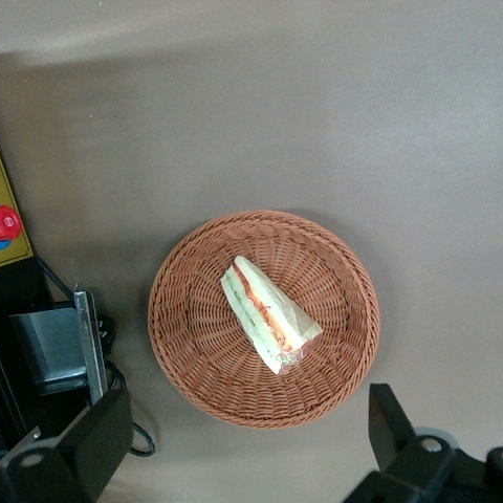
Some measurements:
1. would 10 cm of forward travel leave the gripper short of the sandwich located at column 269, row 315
Yes.
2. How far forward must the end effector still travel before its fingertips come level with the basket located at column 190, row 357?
Around 14.5 in forward.
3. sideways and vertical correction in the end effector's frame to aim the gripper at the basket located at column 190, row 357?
The in-plane displacement from the gripper axis to the basket located at column 190, row 357 amounts to 5.7 in left and 5.8 in down.
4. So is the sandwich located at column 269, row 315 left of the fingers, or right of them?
Left, no doubt.
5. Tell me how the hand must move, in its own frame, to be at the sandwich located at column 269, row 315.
It's 1.1 in left, 2.5 in down and 11.4 in forward.
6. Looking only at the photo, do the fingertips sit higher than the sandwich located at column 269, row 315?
No.
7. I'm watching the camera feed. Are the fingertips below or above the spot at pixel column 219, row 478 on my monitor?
In the picture, the fingertips are above the spot at pixel column 219, row 478.
